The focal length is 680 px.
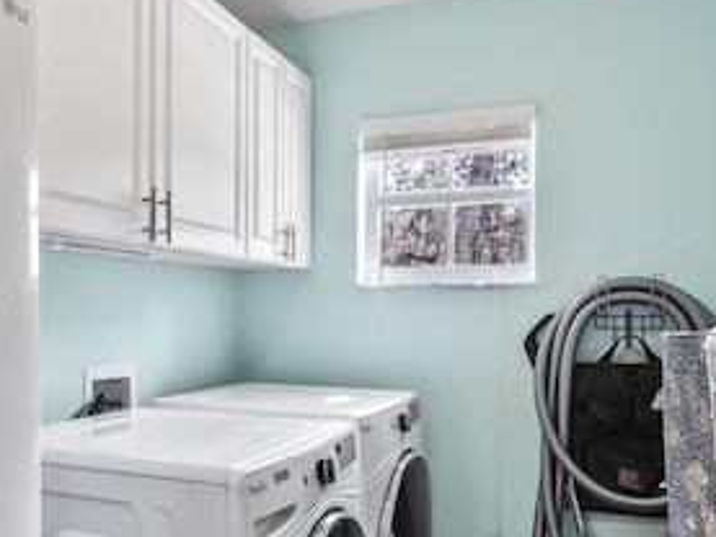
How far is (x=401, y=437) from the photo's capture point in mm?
2180

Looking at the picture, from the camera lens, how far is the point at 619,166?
8.63ft

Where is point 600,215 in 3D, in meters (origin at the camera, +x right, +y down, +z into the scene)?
(0.83, -0.18, 2.63)

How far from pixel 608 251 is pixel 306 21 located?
152 cm

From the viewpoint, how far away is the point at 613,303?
2480 millimetres

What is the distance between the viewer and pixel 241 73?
2260 millimetres

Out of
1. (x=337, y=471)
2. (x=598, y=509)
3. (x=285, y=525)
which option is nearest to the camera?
(x=285, y=525)

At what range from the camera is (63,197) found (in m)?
1.41

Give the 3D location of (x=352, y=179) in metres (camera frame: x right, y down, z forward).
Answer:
(-0.04, -0.36, 2.86)

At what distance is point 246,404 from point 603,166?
5.00 ft

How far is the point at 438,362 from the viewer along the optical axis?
2.72m

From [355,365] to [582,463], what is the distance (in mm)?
892

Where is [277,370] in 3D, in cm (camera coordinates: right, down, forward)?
(-36, 45, 290)

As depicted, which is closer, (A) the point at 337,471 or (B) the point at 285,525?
(B) the point at 285,525

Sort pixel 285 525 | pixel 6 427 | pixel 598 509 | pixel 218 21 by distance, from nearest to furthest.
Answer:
pixel 6 427
pixel 285 525
pixel 218 21
pixel 598 509

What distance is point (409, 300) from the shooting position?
278 cm

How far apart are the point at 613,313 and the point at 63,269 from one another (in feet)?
6.00

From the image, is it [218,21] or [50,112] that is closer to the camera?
[50,112]

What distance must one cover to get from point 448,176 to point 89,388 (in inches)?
62.3

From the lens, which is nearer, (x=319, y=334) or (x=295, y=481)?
(x=295, y=481)

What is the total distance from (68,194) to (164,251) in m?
0.59

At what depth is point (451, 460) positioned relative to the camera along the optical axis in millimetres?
2682

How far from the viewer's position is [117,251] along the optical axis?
194 centimetres
